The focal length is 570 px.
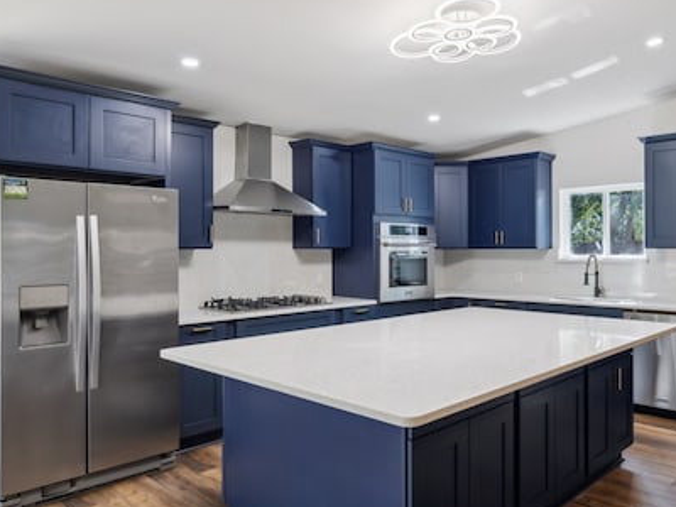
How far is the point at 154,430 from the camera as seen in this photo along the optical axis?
11.8 ft

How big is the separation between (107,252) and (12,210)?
0.49 m

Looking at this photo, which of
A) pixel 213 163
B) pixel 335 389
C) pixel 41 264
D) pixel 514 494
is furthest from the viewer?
pixel 213 163

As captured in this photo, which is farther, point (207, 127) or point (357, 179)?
point (357, 179)

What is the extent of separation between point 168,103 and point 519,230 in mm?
3435

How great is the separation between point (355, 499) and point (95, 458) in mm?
1957

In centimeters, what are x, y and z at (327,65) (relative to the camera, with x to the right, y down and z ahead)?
(-6, -120, 365)

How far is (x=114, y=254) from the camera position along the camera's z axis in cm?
343

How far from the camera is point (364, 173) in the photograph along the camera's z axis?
5322mm

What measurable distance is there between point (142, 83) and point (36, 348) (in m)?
1.71

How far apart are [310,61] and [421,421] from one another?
8.71 ft

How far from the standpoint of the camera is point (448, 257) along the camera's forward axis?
6576mm

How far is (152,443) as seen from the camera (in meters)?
3.59

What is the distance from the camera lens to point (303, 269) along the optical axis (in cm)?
539

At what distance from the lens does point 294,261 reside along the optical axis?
5.33 meters

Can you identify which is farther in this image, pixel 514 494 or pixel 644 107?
pixel 644 107

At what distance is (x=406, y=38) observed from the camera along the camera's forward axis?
2.84 m

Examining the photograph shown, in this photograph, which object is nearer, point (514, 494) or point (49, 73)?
point (514, 494)

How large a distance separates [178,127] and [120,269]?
1.29 m

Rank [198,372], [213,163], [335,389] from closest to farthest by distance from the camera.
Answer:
[335,389]
[198,372]
[213,163]

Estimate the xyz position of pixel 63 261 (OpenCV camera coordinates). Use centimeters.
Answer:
(-145, 4, 327)

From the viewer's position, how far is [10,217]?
314 cm

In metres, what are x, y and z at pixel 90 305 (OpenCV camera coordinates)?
(-1.34, 0.29, 3.34)
